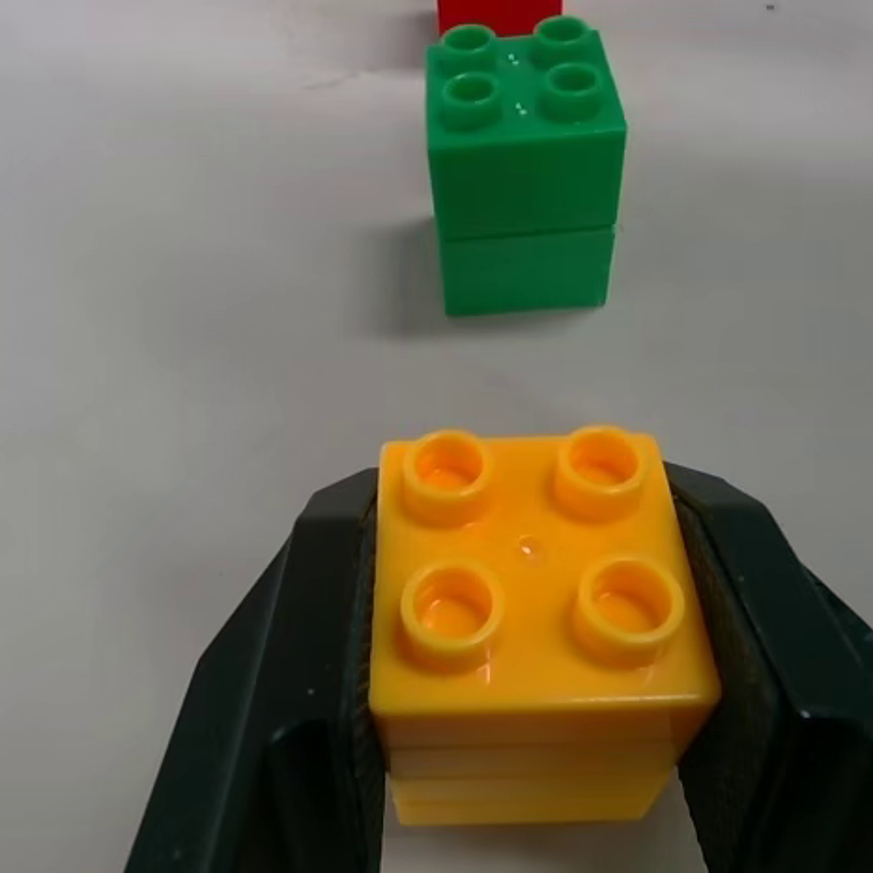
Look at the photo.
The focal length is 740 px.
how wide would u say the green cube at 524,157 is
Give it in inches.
1.1 in.
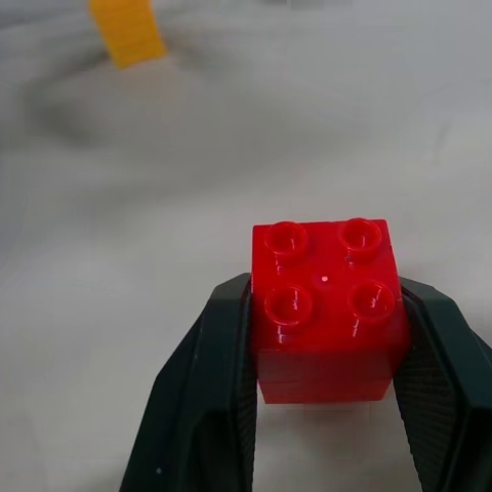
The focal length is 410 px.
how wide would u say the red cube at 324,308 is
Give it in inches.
1.1 in.
